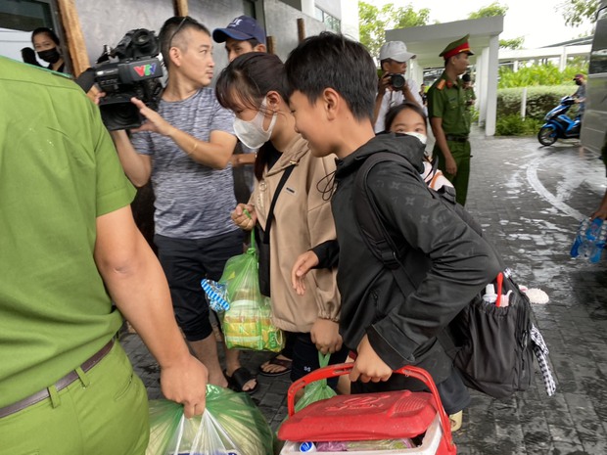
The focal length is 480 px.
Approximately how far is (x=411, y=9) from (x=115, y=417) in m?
50.5

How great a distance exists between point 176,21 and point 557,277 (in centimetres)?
367

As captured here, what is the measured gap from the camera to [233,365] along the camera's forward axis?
2.96m

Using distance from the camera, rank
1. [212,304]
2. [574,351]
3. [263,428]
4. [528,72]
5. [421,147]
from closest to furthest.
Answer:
[421,147]
[263,428]
[212,304]
[574,351]
[528,72]

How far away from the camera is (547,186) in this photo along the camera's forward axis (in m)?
7.68

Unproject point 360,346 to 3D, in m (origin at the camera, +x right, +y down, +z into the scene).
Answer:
(0.16, 0.34, 1.34)

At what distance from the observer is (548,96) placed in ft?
54.2

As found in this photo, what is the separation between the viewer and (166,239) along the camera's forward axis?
259 centimetres

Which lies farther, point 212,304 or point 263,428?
point 212,304

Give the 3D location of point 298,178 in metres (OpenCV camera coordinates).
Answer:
(-0.02, -0.19, 1.88)

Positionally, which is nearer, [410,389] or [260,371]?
[410,389]

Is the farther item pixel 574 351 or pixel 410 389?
pixel 574 351

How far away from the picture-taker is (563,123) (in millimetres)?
12180

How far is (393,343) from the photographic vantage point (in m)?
1.27

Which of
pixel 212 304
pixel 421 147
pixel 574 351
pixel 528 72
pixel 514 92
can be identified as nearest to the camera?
pixel 421 147

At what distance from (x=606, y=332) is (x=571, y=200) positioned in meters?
3.99

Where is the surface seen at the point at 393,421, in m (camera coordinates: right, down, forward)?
(0.21, 0.46, 1.13)

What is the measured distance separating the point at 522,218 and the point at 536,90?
13.1m

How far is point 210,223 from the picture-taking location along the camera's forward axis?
259 centimetres

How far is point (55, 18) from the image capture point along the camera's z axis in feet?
9.96

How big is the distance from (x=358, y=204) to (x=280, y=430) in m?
0.64

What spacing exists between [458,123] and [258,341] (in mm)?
3791

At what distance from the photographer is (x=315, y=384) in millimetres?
1713
